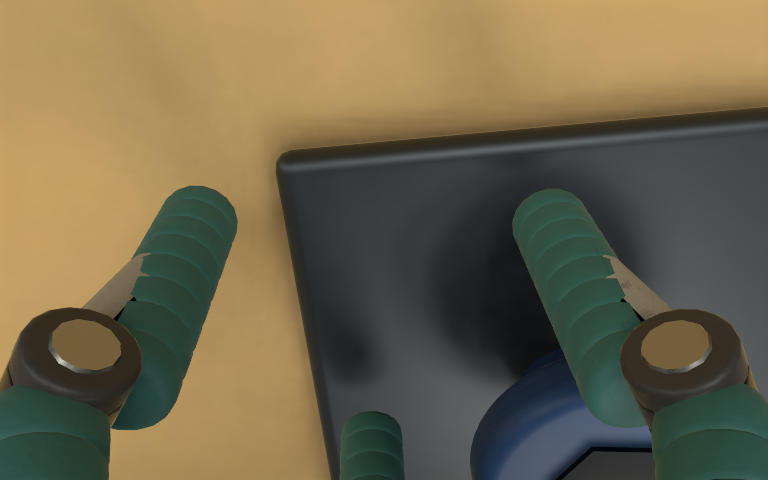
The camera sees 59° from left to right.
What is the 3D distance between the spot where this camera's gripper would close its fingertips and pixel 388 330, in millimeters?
28

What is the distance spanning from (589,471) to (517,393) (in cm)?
1.9

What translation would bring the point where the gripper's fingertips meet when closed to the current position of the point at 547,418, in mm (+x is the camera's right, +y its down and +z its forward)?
(32, 16, -3)

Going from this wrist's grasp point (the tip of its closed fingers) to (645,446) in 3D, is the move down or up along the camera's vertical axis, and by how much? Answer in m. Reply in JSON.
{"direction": "down", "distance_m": 0.022}

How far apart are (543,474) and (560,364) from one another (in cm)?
2.2

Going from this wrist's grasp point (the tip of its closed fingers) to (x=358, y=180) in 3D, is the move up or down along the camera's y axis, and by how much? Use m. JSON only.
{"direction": "up", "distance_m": 0.029}

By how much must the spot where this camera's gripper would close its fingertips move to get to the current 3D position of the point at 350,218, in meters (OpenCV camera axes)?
(-0.005, -0.021, 0.013)

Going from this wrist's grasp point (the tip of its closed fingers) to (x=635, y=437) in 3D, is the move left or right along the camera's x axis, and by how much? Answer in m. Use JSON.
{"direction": "right", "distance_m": 0.049}

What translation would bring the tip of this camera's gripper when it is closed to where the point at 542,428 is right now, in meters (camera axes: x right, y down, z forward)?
(0.031, 0.018, -0.002)

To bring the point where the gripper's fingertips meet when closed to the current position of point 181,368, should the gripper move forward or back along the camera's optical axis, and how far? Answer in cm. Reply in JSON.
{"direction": "back", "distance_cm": 3.9}

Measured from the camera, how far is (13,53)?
13.1cm

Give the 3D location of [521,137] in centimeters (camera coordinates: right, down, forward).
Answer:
(2.7, -2.0, 13.6)

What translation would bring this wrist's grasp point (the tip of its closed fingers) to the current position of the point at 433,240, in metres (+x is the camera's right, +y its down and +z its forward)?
(0.012, -0.017, 0.016)

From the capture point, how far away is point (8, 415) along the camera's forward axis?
2.77 inches

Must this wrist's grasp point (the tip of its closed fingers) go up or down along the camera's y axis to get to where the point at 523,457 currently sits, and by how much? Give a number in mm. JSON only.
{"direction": "down", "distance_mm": 25}

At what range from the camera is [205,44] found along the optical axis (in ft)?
0.430

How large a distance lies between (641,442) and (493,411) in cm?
2.8

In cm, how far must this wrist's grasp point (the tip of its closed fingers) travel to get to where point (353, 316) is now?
2.6

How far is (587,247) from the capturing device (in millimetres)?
107

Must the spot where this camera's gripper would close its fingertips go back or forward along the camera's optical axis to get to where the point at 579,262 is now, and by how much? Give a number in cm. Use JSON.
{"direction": "back", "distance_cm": 2.5}
